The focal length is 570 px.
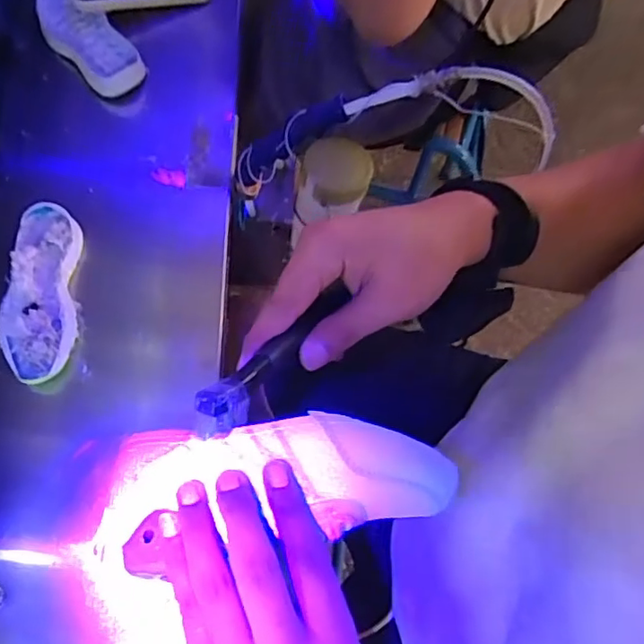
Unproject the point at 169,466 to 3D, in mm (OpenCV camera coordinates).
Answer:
(-77, 73, 270)

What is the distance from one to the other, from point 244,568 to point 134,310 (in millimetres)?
732

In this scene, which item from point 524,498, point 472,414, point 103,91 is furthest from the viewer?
point 103,91

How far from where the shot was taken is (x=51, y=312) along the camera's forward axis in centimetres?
49.7

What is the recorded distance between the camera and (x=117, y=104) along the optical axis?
0.625m

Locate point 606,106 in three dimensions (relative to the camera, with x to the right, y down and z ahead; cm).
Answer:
(75.3, -56.5, 182.4)

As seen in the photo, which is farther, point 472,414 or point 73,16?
point 73,16

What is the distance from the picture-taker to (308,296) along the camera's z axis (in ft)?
1.081

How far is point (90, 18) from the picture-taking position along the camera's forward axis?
25.05 inches

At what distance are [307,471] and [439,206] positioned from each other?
18.6 cm

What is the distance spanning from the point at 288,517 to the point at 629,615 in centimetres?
16.6

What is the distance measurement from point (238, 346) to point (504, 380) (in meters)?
0.434

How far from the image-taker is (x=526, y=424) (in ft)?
1.266

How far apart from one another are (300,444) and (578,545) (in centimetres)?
16.1

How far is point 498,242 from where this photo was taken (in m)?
0.379

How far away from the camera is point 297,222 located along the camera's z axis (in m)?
0.690

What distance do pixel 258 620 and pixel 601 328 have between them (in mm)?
267

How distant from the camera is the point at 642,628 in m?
0.265

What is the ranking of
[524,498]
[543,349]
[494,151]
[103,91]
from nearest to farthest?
[524,498]
[543,349]
[103,91]
[494,151]

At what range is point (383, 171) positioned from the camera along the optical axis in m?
1.481

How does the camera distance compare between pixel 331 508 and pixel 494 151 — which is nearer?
pixel 331 508

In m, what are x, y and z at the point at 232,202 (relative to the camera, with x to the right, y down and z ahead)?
(-0.098, -0.121, 0.614)

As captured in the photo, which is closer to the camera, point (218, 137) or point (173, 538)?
point (173, 538)
